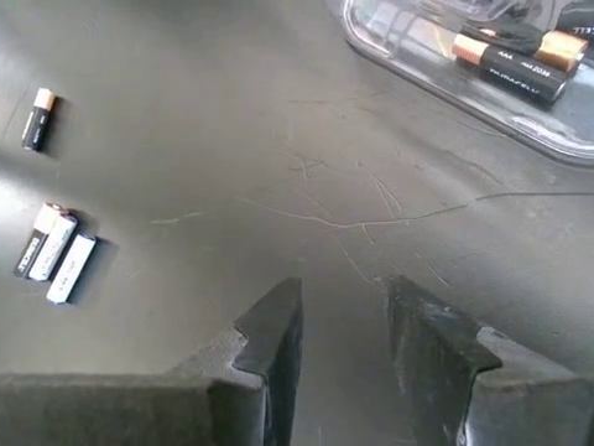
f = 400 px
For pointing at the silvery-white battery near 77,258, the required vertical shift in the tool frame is down.
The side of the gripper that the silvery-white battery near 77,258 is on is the left.
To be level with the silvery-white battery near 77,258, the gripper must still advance 11.4 centimeters.
